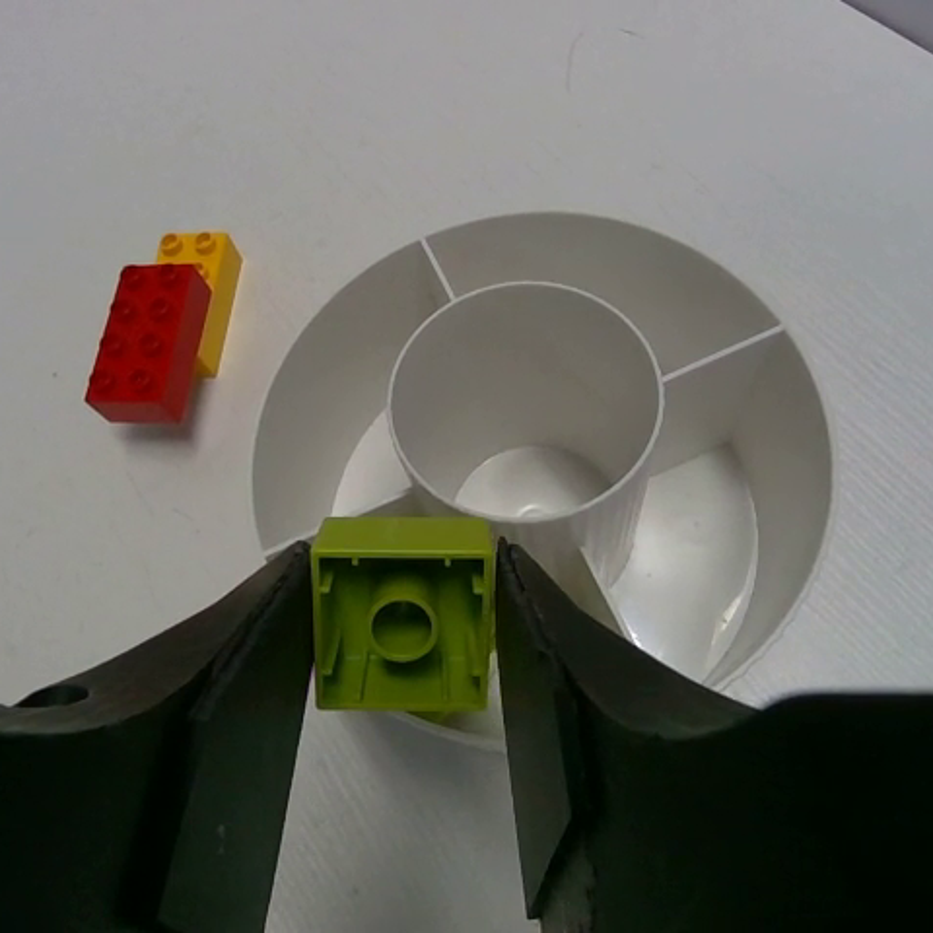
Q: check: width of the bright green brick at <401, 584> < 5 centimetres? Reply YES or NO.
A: YES
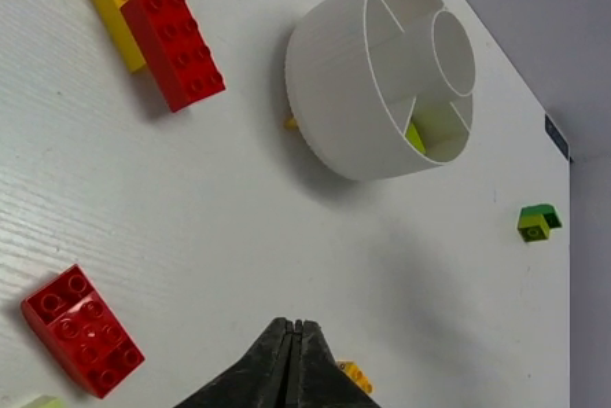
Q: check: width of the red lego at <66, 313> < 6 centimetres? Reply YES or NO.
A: YES
